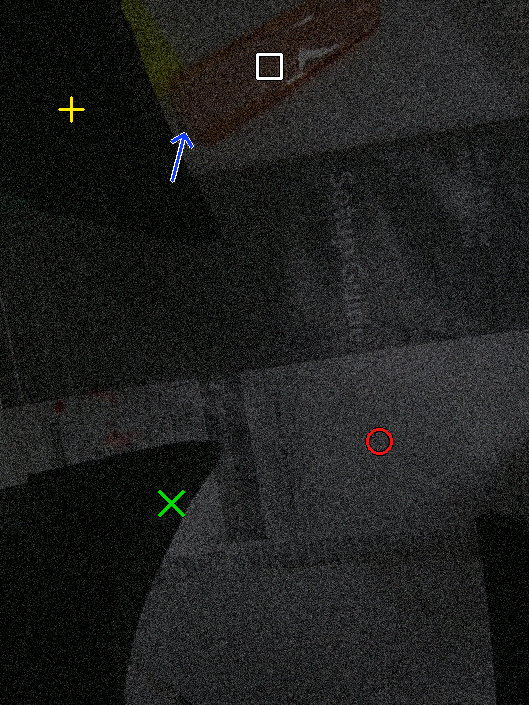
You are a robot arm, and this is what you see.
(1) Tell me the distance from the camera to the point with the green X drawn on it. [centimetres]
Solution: Looking through the camera, the point with the green X drawn on it is about 9.6 centimeters away.
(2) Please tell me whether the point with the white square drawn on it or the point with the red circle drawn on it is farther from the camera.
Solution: Looking at the point with the white square drawn on it and the point with the red circle drawn on it, the one further back is the point with the red circle drawn on it.
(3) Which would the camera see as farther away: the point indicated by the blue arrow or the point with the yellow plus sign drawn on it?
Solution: Looking at the point indicated by the blue arrow and the point with the yellow plus sign drawn on it, the one further back is the point indicated by the blue arrow.
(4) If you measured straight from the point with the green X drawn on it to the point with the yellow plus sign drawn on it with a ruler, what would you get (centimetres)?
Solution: Going straight from the point with the green X drawn on it to the point with the yellow plus sign drawn on it covers 7.9 centimeters.
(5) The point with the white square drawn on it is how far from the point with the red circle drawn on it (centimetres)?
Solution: The actual distance between the point with the red circle drawn on it and the point with the white square drawn on it is close to 16.0 centimeters.
